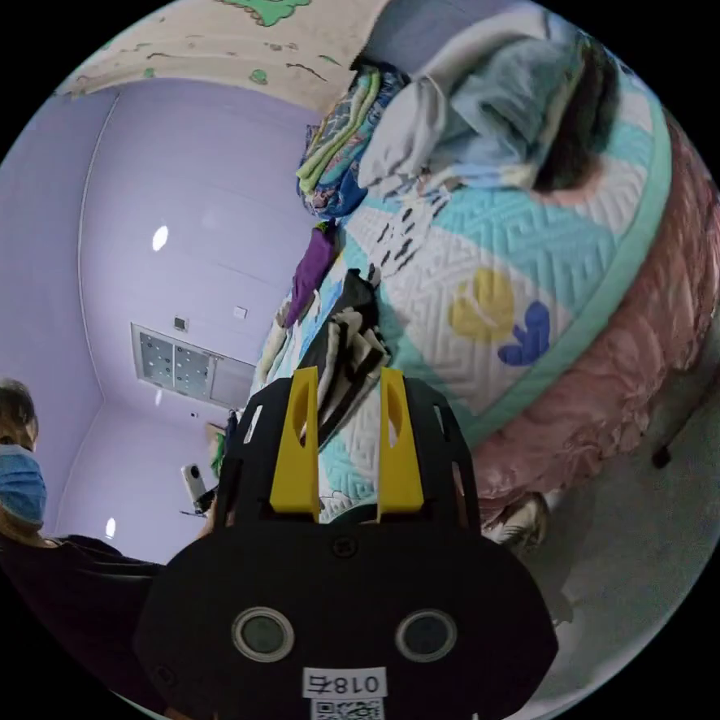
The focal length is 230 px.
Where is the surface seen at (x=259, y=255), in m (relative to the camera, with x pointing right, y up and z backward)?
(-0.646, 0.689, -1.327)

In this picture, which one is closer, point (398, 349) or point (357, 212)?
point (398, 349)

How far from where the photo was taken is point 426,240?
204mm

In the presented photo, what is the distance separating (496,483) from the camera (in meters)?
0.167

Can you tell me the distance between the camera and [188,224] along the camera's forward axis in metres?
1.073

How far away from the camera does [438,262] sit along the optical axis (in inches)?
6.65

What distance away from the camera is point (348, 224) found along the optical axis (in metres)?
0.590

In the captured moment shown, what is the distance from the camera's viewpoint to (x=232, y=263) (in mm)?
1323

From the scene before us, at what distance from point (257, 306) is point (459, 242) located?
1.655 metres

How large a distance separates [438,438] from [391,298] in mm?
167

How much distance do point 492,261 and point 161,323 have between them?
2.209 meters

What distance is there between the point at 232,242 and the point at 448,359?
159.0 centimetres

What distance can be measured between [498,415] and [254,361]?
6.623 feet

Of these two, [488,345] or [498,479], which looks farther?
[498,479]

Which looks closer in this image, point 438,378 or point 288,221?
point 438,378

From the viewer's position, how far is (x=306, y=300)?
2.033ft

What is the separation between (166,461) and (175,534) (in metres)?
0.888

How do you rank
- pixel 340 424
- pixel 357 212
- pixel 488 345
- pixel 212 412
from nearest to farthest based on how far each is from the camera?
pixel 488 345 → pixel 340 424 → pixel 357 212 → pixel 212 412

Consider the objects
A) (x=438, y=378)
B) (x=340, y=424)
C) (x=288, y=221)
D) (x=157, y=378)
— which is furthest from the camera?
(x=157, y=378)

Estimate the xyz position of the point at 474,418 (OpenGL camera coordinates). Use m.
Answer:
(0.074, -0.037, -0.133)

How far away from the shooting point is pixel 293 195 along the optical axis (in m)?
1.141

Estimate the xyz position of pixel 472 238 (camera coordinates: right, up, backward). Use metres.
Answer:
(0.081, 0.087, -0.142)

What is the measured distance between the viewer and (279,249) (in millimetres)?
1331
